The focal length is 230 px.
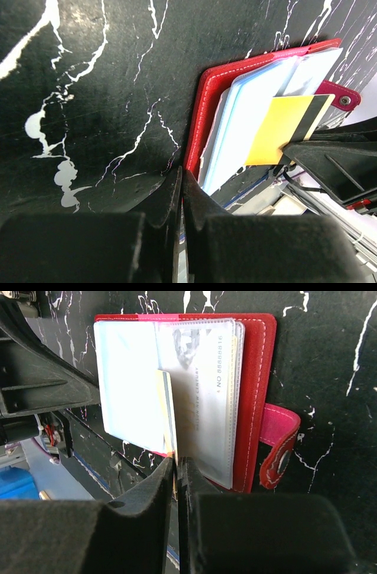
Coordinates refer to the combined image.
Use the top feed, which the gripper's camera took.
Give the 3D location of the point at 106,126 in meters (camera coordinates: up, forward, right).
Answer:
(0.006, 0.087, -0.029)

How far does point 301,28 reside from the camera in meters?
0.144

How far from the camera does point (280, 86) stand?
0.157 meters

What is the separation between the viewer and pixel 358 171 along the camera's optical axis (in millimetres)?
205

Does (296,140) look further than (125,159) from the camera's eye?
Yes

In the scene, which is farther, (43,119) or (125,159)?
(125,159)

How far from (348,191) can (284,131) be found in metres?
0.093

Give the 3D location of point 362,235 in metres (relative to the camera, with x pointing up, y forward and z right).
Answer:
(-0.274, 0.682, 0.533)

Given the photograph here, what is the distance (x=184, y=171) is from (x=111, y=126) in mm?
61

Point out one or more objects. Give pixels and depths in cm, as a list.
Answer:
- yellow card [283,126]: 19.0 cm

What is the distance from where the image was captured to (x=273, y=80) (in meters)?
0.139

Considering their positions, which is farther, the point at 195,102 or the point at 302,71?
the point at 302,71

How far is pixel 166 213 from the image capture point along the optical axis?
7.7 cm

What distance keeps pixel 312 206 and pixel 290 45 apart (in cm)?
74.5

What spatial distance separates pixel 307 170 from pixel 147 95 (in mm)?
185

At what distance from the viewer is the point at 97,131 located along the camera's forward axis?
0.085 m

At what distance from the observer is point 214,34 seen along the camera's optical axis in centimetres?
9.5

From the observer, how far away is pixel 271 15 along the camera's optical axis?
0.114m
